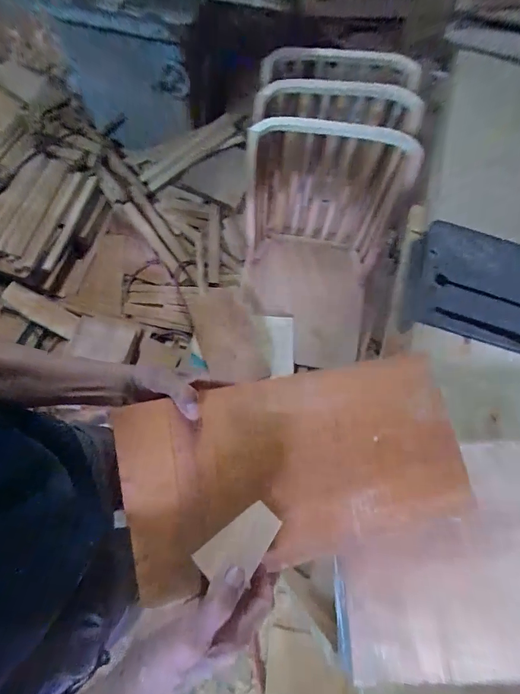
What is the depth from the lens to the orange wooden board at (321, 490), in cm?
38.9
